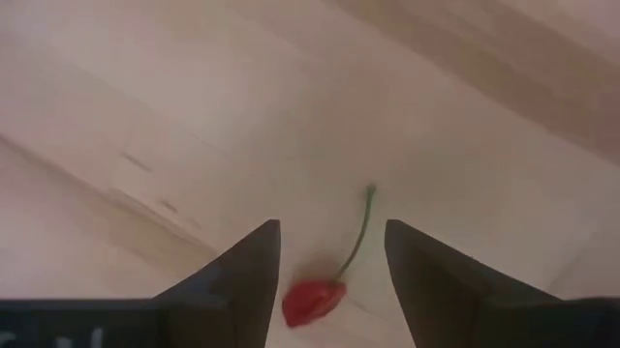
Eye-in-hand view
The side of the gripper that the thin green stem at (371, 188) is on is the right.
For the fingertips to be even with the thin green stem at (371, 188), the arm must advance 2.0 centimetres.
